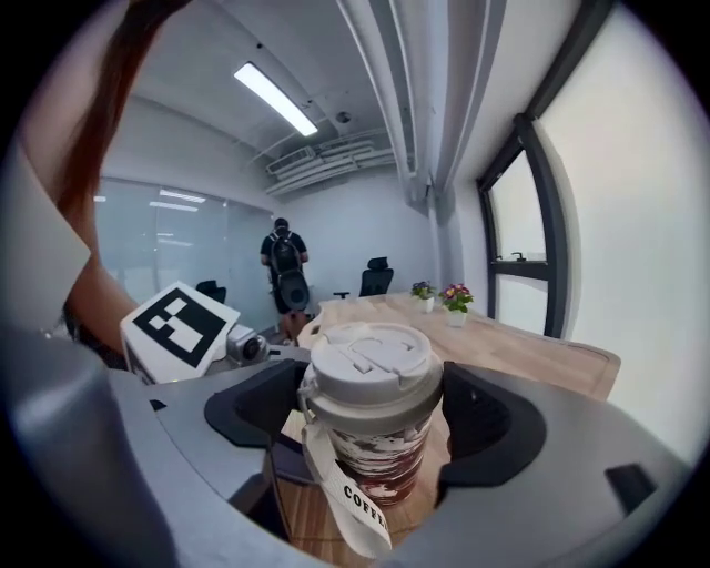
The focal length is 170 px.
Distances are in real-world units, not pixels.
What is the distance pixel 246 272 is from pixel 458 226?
11.466 feet

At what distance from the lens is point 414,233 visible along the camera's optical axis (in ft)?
9.272

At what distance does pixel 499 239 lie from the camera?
4.317 ft

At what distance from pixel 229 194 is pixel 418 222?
3446 mm

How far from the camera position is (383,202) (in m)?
2.927

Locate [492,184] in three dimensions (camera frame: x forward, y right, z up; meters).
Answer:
(1.185, 1.195, 0.903)

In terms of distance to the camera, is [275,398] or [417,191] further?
[417,191]

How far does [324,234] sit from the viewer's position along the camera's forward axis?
333.2 cm

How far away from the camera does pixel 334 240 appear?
10.746 ft

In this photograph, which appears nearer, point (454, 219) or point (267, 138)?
point (454, 219)

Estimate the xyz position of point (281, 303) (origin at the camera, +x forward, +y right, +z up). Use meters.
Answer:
(2.032, -1.041, -0.268)

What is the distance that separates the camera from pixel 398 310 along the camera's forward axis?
0.885m

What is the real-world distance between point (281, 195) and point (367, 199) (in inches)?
86.67

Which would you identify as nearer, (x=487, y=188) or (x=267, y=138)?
(x=487, y=188)

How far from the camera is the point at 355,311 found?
96.8 centimetres

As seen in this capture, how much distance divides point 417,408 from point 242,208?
12.626 ft

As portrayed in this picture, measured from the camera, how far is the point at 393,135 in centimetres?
109.4
